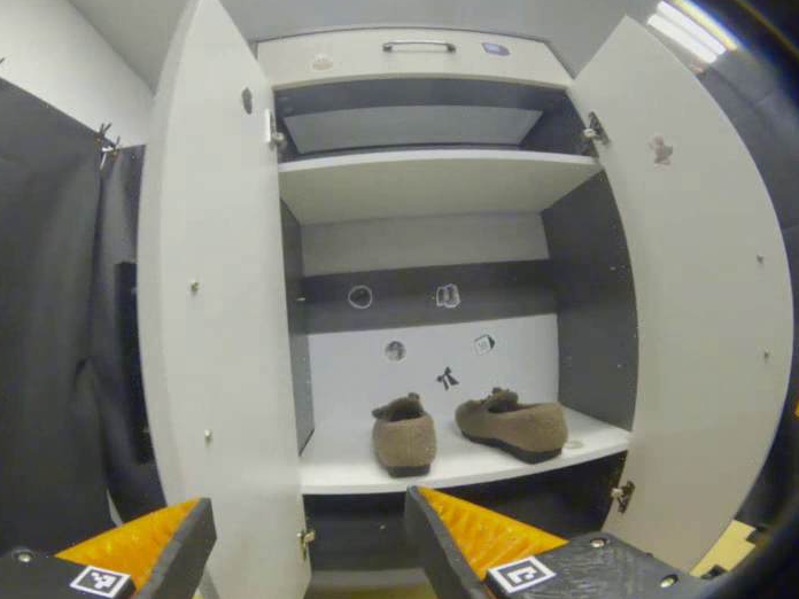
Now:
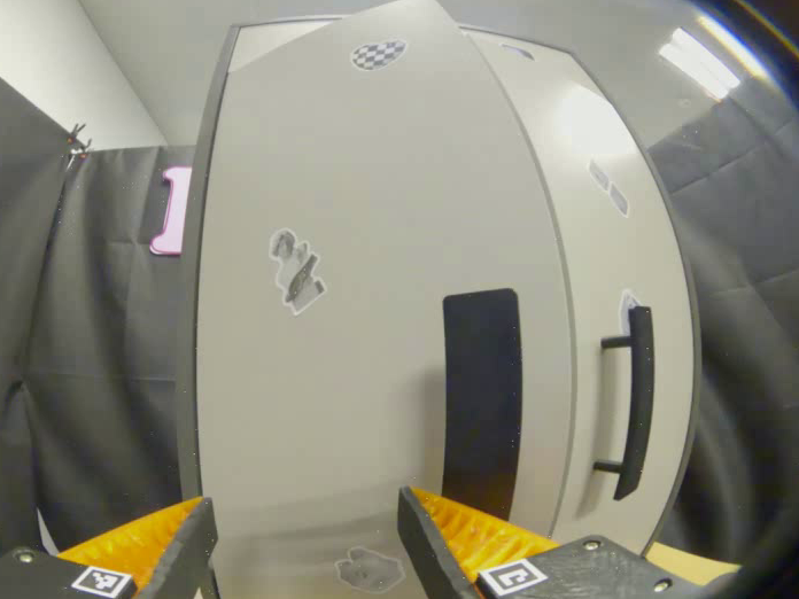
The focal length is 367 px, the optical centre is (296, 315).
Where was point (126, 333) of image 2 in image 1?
hidden
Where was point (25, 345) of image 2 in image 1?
[86, 329]
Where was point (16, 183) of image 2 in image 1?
[58, 184]
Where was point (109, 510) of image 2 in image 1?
hidden
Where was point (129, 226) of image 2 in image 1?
hidden
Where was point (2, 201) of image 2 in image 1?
[48, 202]
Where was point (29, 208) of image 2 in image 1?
[73, 205]
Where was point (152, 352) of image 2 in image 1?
hidden
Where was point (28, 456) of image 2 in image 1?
[95, 428]
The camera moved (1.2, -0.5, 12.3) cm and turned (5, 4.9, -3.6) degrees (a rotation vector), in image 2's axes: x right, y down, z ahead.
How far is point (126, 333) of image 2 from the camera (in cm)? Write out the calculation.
Same point in image 1: hidden, so can't triangulate
Depth by eye ≈ 86.7 cm
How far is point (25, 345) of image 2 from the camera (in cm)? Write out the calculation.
Same point in image 1: (86, 329)
Lens distortion: too large to triangulate
Depth by eye ≈ 80.7 cm
